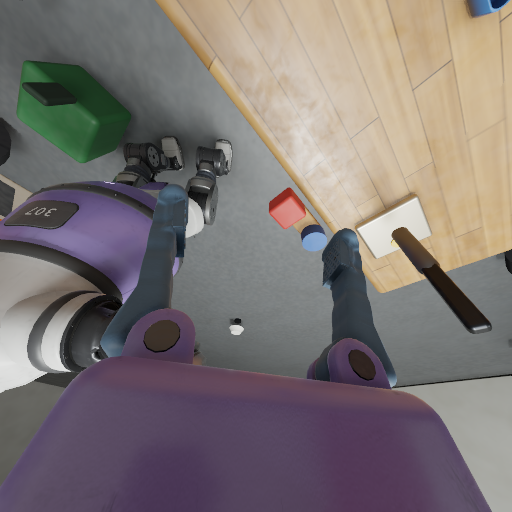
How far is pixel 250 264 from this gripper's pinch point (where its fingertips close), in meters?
1.781

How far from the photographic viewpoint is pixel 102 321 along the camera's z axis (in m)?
0.290

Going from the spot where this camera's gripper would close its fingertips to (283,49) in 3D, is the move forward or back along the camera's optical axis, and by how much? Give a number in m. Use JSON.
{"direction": "forward", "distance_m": 0.198}

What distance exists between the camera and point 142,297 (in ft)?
0.205

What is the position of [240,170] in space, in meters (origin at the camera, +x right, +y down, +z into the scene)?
(-0.107, -0.590, 1.295)

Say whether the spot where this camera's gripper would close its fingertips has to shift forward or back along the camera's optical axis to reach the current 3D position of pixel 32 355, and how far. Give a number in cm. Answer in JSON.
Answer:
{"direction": "forward", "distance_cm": 13.2}

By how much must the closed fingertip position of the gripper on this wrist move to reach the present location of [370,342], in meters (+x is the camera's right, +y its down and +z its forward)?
(0.040, 0.056, -0.061)

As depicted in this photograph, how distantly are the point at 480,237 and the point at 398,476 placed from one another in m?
0.832

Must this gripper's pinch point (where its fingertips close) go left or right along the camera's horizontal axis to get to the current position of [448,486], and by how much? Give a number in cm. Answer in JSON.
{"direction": "right", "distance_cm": 3.2}

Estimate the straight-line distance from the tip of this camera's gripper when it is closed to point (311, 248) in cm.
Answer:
44.2

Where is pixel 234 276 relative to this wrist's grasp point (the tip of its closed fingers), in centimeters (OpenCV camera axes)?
(-24.0, 24.7, 191.9)

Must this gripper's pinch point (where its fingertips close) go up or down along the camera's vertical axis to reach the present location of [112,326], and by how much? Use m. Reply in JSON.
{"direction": "down", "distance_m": 0.043}

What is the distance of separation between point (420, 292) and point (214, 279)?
7.361 ft

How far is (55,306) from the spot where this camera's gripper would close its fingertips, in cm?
36.2

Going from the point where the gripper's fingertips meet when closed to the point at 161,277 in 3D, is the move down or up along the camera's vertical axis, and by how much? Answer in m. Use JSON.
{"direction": "down", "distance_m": 0.031}

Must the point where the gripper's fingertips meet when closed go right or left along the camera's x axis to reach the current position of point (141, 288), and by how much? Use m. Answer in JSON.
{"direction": "left", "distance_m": 0.044}

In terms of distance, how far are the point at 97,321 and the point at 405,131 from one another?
2.225 ft

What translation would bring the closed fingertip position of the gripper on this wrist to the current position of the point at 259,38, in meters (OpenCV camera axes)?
(0.002, -0.354, 0.191)

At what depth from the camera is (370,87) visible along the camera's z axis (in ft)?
1.170

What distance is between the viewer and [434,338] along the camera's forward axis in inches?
104.88
